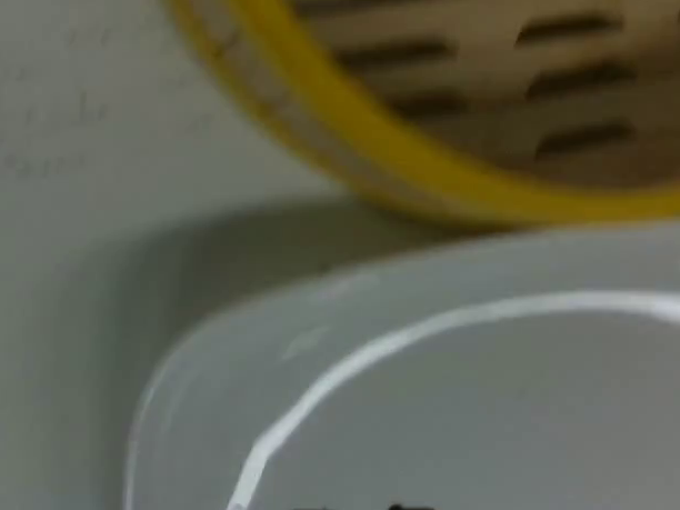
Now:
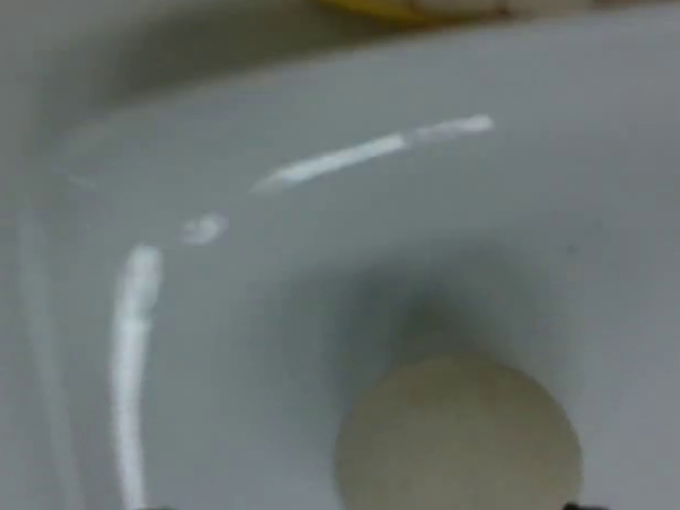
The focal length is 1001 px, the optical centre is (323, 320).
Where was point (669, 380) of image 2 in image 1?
[582, 465]
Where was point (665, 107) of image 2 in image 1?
[588, 274]
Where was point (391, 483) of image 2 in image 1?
out of view
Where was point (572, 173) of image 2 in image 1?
[526, 321]
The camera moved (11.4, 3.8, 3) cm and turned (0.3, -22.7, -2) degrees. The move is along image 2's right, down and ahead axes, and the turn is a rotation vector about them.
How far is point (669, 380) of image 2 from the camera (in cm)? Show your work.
In image 1: (582, 465)
Lens distortion: small
Without the rotation = (582, 465) rotated by (-0.3, 22.7, 2) degrees = (1076, 521)
Disparity in x = 1076 − 669 = 407 px
Pixels from centre = 1076 − 323 = 753 px
Depth = (focal length × move right − pixels from centre × move ahead) / disparity = (1001 × 11.4 − 753 × 3) / 407 = (11411.4 − 2259) / 407 = 9152.4 / 407 = 22.5 cm
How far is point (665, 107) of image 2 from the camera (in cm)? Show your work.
In image 1: (588, 274)
Lens distortion: small
Without the rotation = (588, 274) rotated by (-0.3, 22.7, 2) degrees = (1094, 289)
Disparity in x = 1094 − 665 = 429 px
Pixels from centre = 1094 − 323 = 771 px
Depth = (focal length × move right − pixels from centre × move ahead) / disparity = (1001 × 11.4 − 771 × 3) / 429 = (11411.4 − 2313) / 429 = 9098.4 / 429 = 21.2 cm
